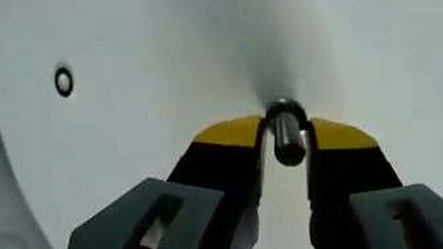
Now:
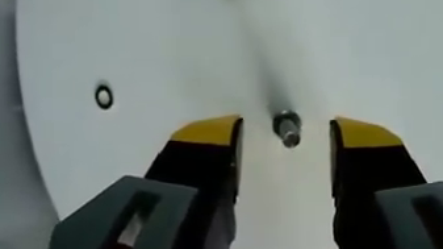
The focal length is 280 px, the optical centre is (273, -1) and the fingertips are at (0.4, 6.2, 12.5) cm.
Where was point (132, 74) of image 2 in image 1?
[99, 55]
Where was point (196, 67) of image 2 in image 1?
[168, 40]
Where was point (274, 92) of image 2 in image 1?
[267, 70]
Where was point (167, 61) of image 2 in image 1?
[134, 34]
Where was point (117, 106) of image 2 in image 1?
[78, 93]
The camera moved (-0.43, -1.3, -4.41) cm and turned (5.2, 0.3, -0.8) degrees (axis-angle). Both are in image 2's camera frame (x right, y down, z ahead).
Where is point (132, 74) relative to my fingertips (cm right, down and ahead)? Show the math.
In image 1: (99, 55)
Lens distortion: too large to triangulate
Depth by eye: about 18.1 cm
Right of the camera: about -10.4 cm
Down from the camera: about 5.5 cm
From the fingertips = (right, down, depth) - fingertips = (-10.4, 5.5, 18.1) - (0.4, 6.2, 12.5) = (-10.8, -0.7, 5.6) cm
Would closing now pinch that exact spot? no
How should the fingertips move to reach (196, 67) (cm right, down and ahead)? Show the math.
In image 1: (168, 40)
Lens distortion: small
With the camera's turn undone = (168, 40) rotated by (-5.2, -0.3, 0.8) degrees = (164, 65)
Parallax in x = 164 - 196 = -32 px
Pixels from centre = 164 - 273 = -109 px
Depth = (focal length * move right - pixels from centre * move ahead) / parallax = (280 * (-0.43) - (-109) * (-4.41)) / (-32) = (-120.4 - 480.69) / (-32) = -601.09 / (-32) = 18.8 cm
Right of the camera: about -5.4 cm
Down from the camera: about 4.8 cm
From the fingertips = (right, down, depth) - fingertips = (-5.4, 4.8, 18.8) - (0.4, 6.2, 12.5) = (-5.8, -1.4, 6.3) cm
Would closing now pinch that exact spot? no
